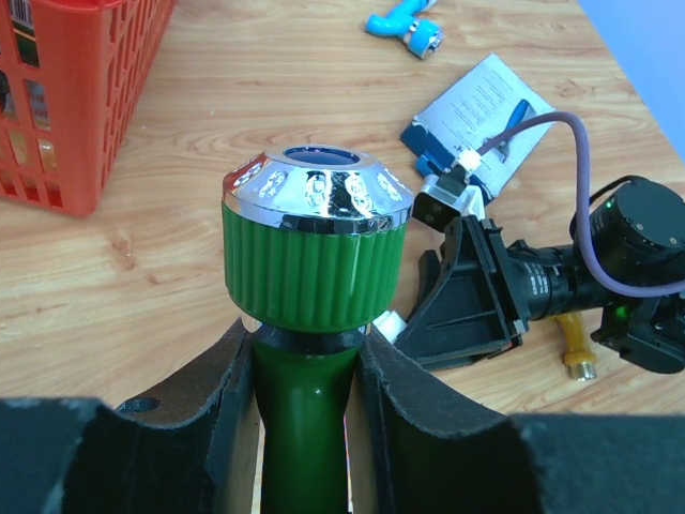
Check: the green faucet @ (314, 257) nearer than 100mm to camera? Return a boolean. True
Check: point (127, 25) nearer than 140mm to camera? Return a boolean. False
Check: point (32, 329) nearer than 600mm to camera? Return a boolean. True
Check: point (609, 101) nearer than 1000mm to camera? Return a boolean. True
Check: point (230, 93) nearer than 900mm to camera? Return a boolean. True
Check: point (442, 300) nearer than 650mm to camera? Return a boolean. True
